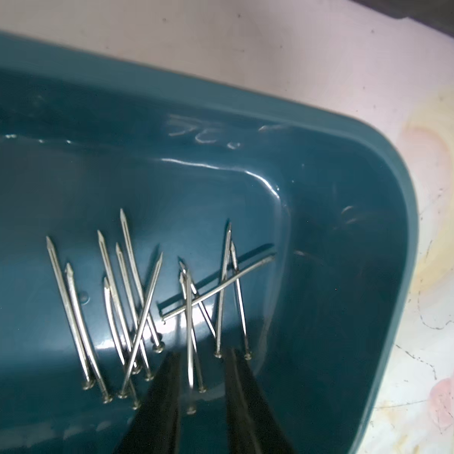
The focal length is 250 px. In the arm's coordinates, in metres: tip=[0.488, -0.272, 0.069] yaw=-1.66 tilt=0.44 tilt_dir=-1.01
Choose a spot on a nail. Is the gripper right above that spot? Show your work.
Nail: at (159, 345)
Going straight down, the gripper lands at: (175, 307)
Gap right in the image ≈ -0.009 m
Gap up in the image ≈ -0.020 m
Image right, in the arm's axes = (cos(yaw), sin(yaw)) = (cos(-1.66), sin(-1.66)) = (-0.089, -0.996)
Image up, in the arm's axes = (-sin(yaw), cos(yaw)) = (0.996, -0.089)
Move = gap right × image right + gap up × image up = -0.009 × (-0.089, -0.996) + (-0.020) × (0.996, -0.089) = (-0.019, 0.011) m
Goal = tip + move = (0.488, -0.272) + (-0.019, 0.011) = (0.469, -0.261) m
Distance to move = √((-0.019)² + 0.011²) = 0.022 m
Lined up (within 0.02 m)? 0.022 ≥ 0.02, so no
